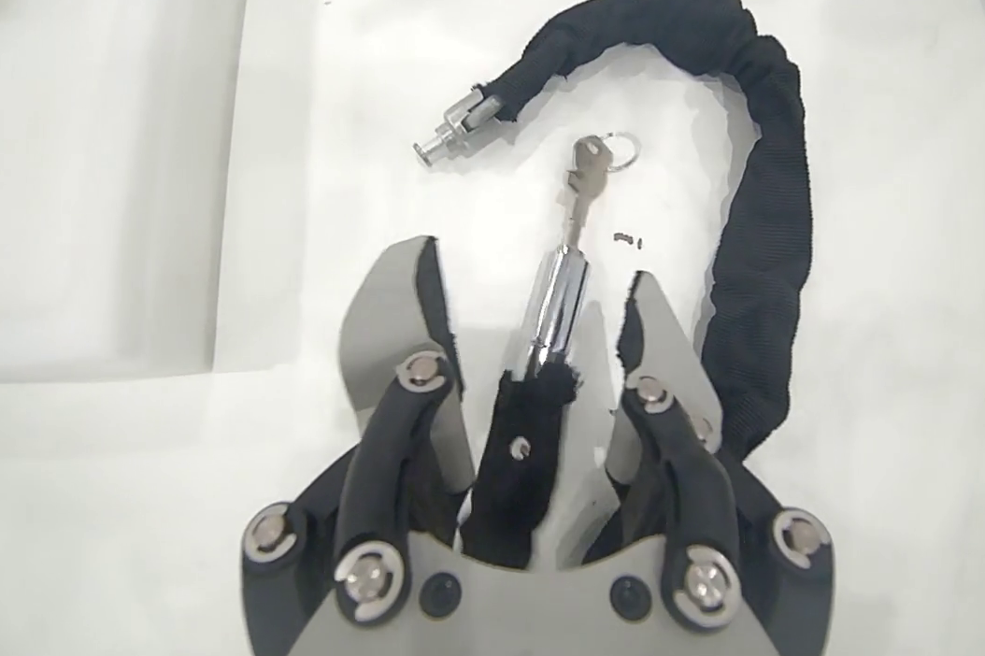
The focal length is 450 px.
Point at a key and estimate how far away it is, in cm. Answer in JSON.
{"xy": [591, 155], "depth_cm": 17.9}
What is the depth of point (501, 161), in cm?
18.3
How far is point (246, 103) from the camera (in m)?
0.182
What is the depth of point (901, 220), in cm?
18.9
